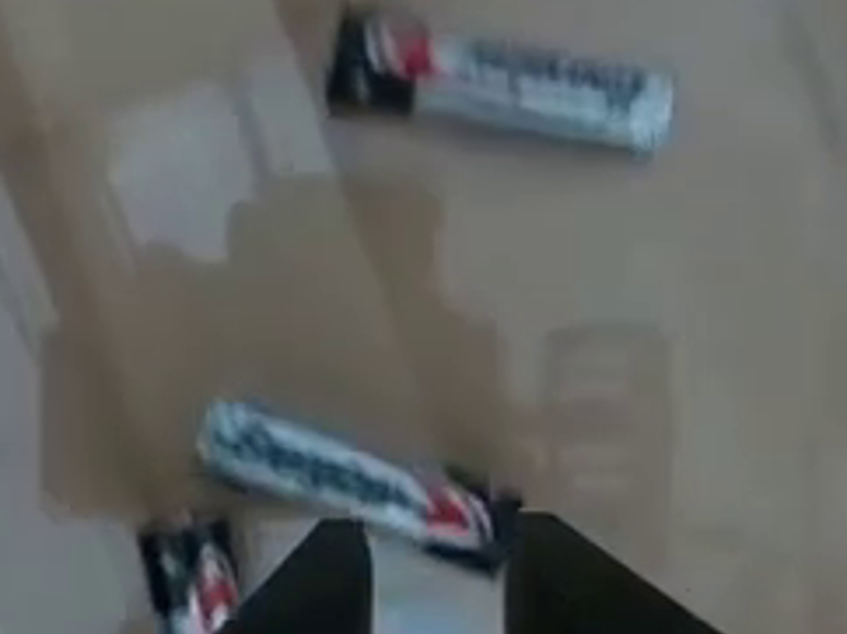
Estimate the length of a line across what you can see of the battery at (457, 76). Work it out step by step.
True span: about 5.2 cm
Opposite edges: (333, 59), (672, 107)
Span in the image = sqrt((672 - 333)^2 + (107 - 59)^2) = 342 px
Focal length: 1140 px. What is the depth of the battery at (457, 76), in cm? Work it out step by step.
Distance from the camera = focal length * true span / span in the image = 1140 * 5.2 / 342 = 17.3 cm
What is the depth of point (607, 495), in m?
0.18
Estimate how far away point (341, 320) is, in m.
0.18
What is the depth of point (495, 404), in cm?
18.2
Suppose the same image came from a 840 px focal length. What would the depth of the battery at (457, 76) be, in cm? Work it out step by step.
Distance from the camera = focal length * true span / span in the image = 840 * 5.2 / 342 = 12.8 cm
